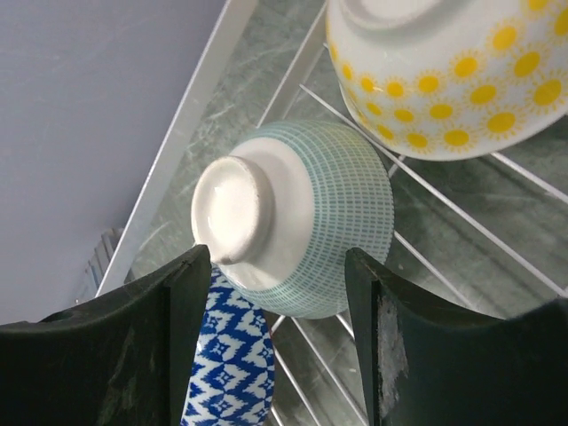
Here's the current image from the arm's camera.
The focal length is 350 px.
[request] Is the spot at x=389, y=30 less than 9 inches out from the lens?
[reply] yep
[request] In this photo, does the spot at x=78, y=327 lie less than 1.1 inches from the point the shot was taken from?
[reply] nope
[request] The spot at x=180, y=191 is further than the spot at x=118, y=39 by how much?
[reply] roughly 2.1 inches
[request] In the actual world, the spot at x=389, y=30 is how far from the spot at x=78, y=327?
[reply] roughly 5.0 inches
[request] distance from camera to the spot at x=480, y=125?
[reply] roughly 5.1 inches
